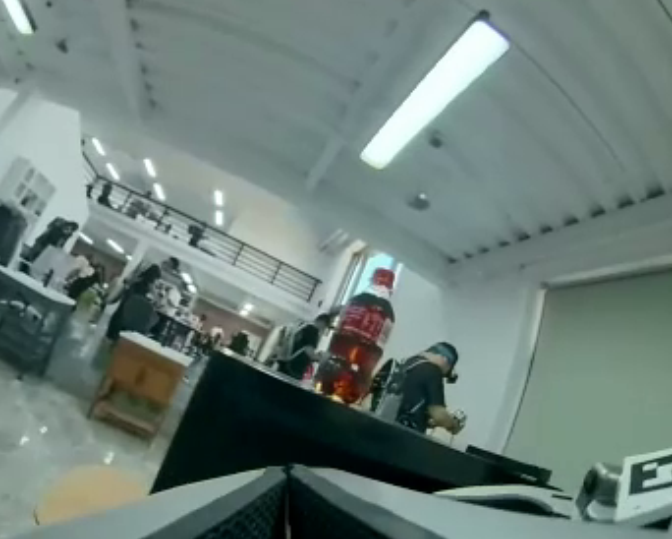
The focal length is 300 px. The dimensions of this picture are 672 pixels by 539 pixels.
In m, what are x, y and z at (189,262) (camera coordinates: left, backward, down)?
(2.039, -3.866, -0.144)

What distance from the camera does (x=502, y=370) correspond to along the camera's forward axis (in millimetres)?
2247

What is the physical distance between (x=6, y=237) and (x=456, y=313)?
192.82 inches

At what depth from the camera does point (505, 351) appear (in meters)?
2.324

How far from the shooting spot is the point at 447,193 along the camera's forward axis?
254.6cm

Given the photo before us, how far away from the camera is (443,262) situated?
3.336 metres

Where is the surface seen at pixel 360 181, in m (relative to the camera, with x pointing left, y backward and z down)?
(-0.238, -2.816, -0.816)

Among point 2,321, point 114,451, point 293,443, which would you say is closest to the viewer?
point 293,443

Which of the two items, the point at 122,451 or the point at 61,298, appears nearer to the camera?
the point at 122,451

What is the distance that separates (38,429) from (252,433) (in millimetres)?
2224

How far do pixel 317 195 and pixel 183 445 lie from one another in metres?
2.915

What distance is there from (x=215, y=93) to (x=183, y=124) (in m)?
0.616

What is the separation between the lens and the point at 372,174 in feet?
8.738

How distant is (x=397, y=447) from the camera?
0.226 metres

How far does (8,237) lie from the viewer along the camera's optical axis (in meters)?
2.084

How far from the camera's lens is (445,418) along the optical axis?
1568 mm

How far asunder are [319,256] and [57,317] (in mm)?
3484

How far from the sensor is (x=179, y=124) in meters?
2.624

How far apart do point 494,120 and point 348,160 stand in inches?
47.55

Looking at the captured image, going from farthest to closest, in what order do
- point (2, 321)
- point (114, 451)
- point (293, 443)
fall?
point (2, 321) → point (114, 451) → point (293, 443)

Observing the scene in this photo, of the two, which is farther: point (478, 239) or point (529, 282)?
point (478, 239)

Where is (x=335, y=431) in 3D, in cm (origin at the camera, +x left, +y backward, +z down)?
(-0.3, -20.8, 12.4)

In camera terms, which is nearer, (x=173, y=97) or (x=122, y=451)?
(x=122, y=451)
